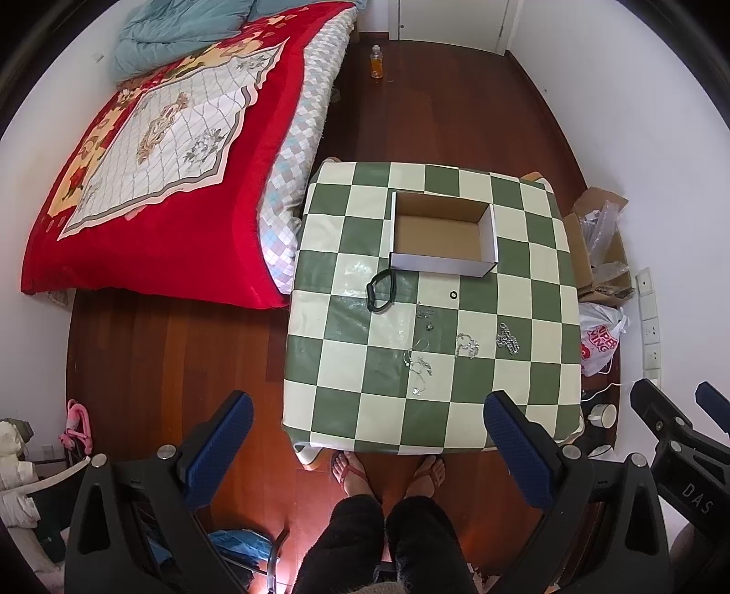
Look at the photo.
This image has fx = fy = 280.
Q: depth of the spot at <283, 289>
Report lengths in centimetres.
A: Its depth is about 62.9 centimetres.
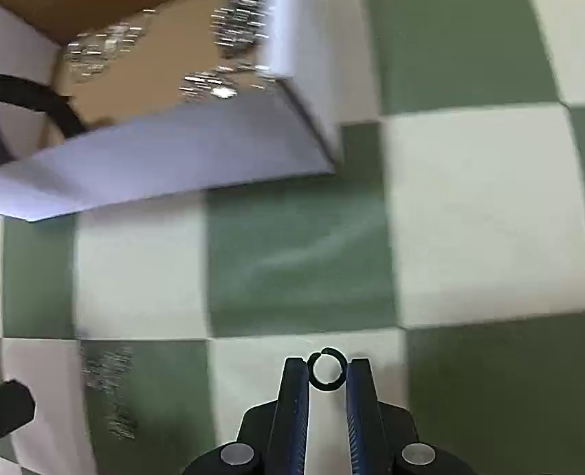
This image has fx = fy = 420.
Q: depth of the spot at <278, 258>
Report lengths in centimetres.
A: Its depth is about 15.9 centimetres.
